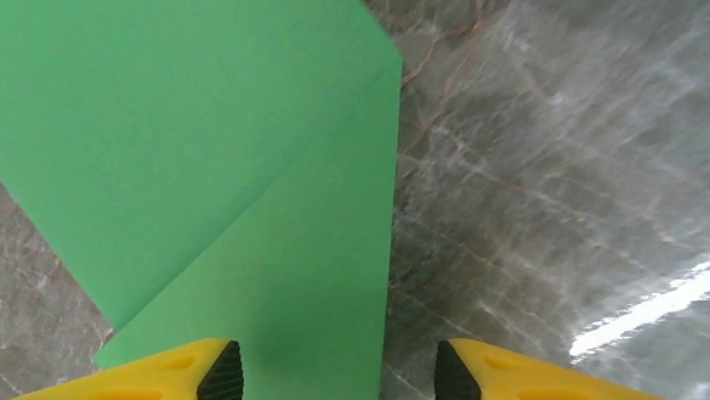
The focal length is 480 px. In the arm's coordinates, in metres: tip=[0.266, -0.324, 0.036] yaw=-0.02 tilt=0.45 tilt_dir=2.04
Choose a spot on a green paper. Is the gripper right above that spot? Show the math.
Green paper: at (155, 46)
Going straight down, the gripper lands at: (359, 322)
Offset right in the image ~ -0.051 m
Offset up in the image ~ 0.068 m
Image right, in the arm's axes = (cos(yaw), sin(yaw)) = (cos(-0.02), sin(-0.02)) = (1.000, -0.020)
Image up, in the arm's axes = (-sin(yaw), cos(yaw)) = (0.020, 1.000)
Move = offset right * image right + offset up * image up = -0.051 * (1.000, -0.020) + 0.068 * (0.020, 1.000) = (-0.050, 0.069) m
Target = tip + move = (0.266, -0.324) + (-0.050, 0.069) = (0.216, -0.255) m
Distance to move = sqrt((-0.050)**2 + 0.069**2) = 0.085 m
Lined up (within 0.02 m)? 0.085 >= 0.02, so no
